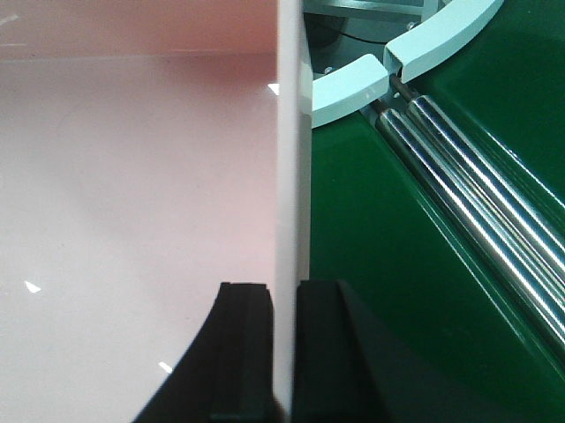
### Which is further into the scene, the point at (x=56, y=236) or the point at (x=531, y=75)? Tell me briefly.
The farther one is the point at (x=531, y=75).

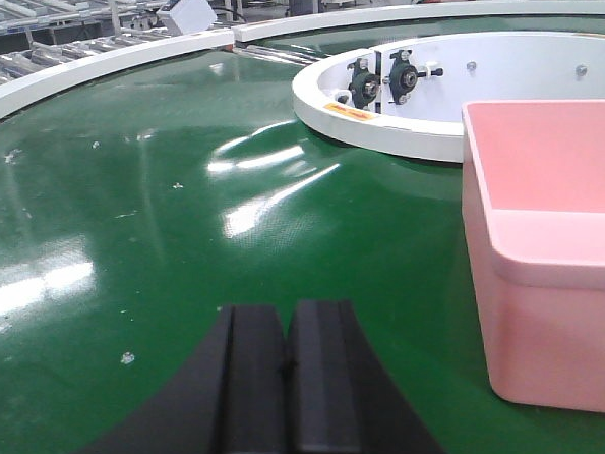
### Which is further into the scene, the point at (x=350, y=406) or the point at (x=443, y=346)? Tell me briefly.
The farther one is the point at (x=443, y=346).

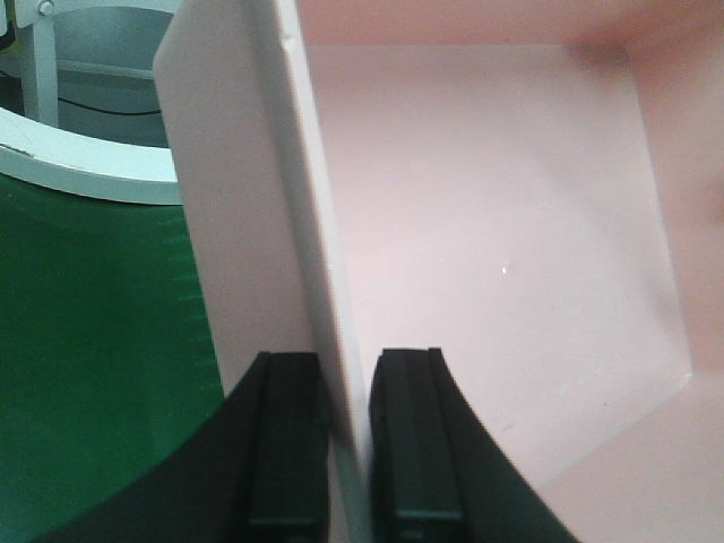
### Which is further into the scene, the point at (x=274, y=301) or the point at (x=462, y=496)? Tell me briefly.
The farther one is the point at (x=274, y=301).

